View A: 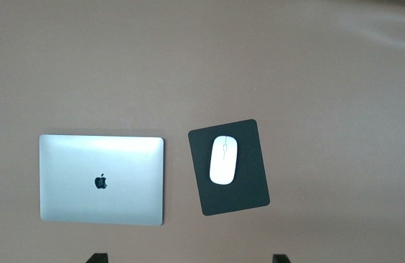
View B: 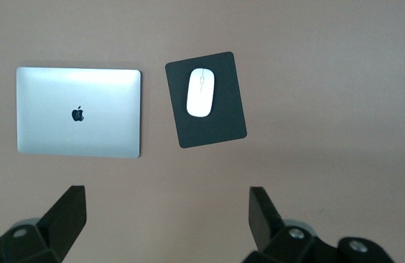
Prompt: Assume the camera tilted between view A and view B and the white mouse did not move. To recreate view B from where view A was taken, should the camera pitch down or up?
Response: down

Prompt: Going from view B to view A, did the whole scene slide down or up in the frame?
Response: down

